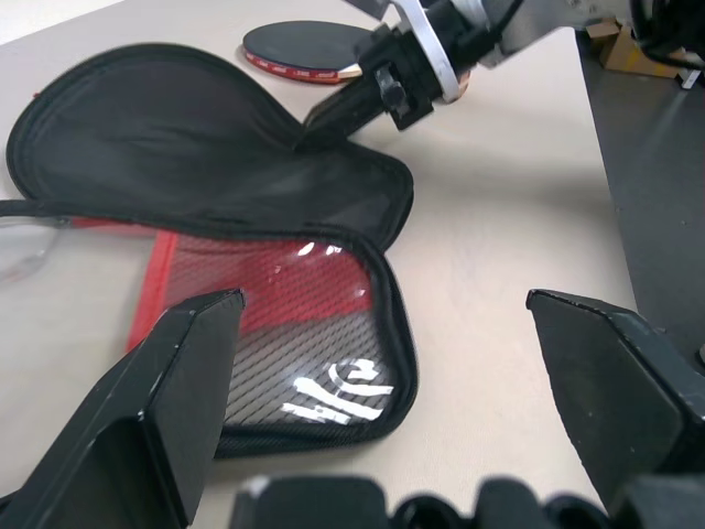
If I'm looking through this camera, how far away is the spot at pixel column 326, row 420 (mm)?
173
What is the distance between the spot at pixel column 581, row 271 and the spot at pixel column 535, row 259, measured point to point (mm)?
27
Estimate the camera's range to the spot at pixel column 54, row 360. Give it in mm.
193
In this image, is the spot at pixel column 581, row 271 over 190 mm away from the camera? True or false?
true
Is the spot at pixel column 408, row 87 or the spot at pixel column 115, row 331 the nearer one?
spot at pixel column 115, row 331
Would you say the spot at pixel column 535, row 259 is behind the spot at pixel column 94, row 323, depth-wise, from the camera's view? True or false?
true
Please give distance of the spot at pixel column 94, row 323 from the spot at pixel column 326, row 420. Give it in mm.
123
